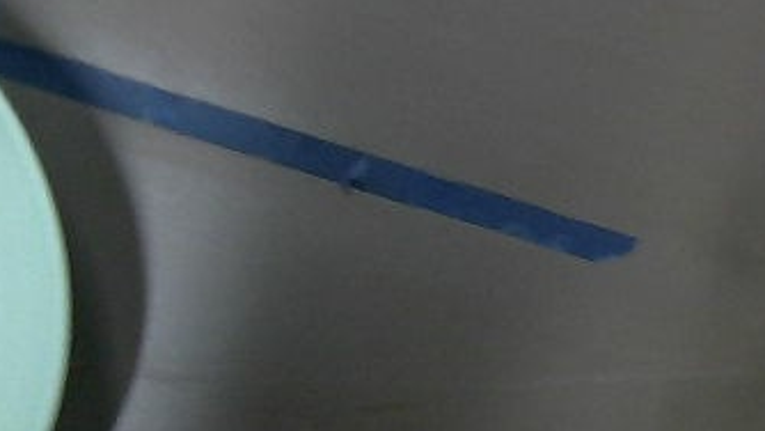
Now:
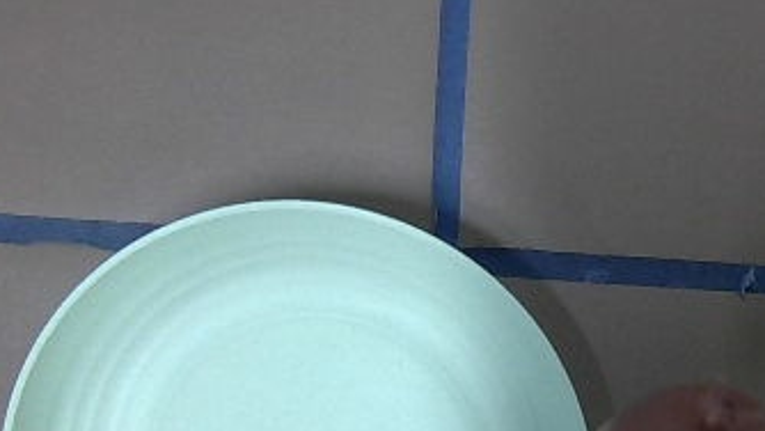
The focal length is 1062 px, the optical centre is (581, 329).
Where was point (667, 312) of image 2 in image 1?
[245, 188]
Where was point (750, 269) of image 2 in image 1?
[362, 158]
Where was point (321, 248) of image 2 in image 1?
out of view
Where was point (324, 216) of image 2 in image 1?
out of view
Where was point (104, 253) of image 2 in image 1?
out of view
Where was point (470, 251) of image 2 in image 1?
out of view
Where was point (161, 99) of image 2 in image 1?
out of view
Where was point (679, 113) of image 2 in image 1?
out of view
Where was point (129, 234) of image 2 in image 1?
out of view
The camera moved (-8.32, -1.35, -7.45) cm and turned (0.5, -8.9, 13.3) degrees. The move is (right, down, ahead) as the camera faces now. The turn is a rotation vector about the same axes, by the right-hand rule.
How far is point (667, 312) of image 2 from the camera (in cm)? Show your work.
Same point in image 1: (245, 188)
Lens distortion: small
Without the rotation = (245, 188) rotated by (-0.5, 8.9, -13.3) degrees = (397, 262)
Parallax in x = 397 − 667 = -270 px
Pixels from centre = 397 − 581 = -184 px
Depth = (focal length × move right − pixels from centre × move ahead) ÷ parallax = (1062 × (-8.32) − (-184) × (-7.45)) ÷ (-270) = (-8835.84 − 1370.8) ÷ (-270) = -10206.64 ÷ (-270) = 37.8 cm
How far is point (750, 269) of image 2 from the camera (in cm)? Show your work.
Same point in image 1: (362, 158)
Lens distortion: small
Without the rotation = (362, 158) rotated by (-0.5, 8.9, -13.3) degrees = (497, 206)
Parallax in x = 497 − 750 = -253 px
Pixels from centre = 497 − 581 = -84 px
Depth = (focal length × move right − pixels from centre × move ahead) ÷ parallax = (1062 × (-8.32) − (-84) × (-7.45)) ÷ (-253) = (-8835.84 − 625.8) ÷ (-253) = -9461.64 ÷ (-253) = 37.4 cm
